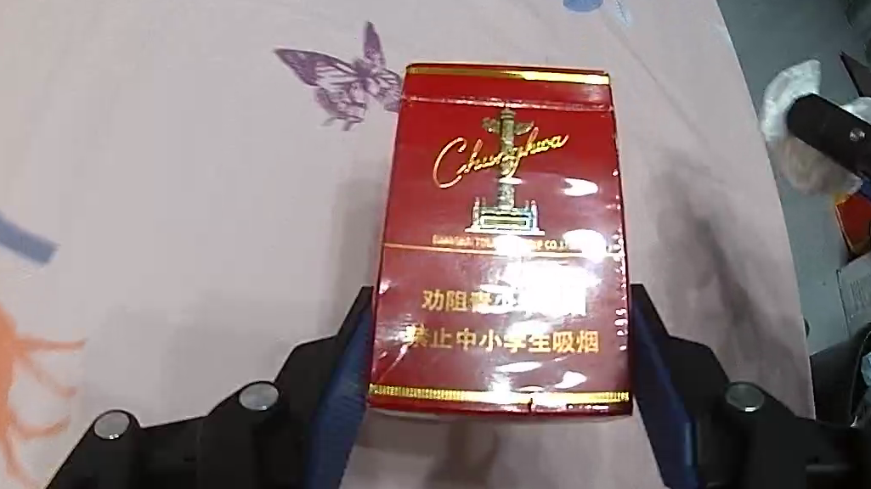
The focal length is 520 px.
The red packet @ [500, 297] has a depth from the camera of 105 millimeters.
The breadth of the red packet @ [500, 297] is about 52 millimeters.
